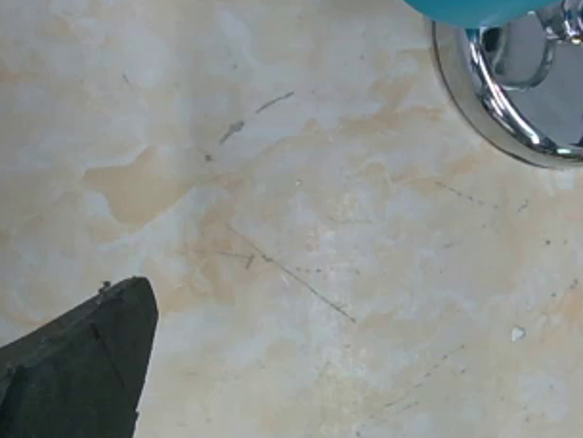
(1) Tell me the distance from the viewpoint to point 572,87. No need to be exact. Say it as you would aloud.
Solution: Fourteen inches
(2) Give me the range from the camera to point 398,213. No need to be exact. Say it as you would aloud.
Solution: Fourteen inches
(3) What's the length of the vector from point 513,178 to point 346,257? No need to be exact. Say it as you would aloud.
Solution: Four inches
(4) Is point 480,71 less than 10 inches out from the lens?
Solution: No
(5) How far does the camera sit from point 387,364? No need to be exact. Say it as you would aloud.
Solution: Fourteen inches
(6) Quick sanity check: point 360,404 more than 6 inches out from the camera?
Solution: Yes
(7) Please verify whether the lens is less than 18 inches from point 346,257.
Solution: Yes
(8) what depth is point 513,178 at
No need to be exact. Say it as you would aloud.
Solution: Fourteen inches
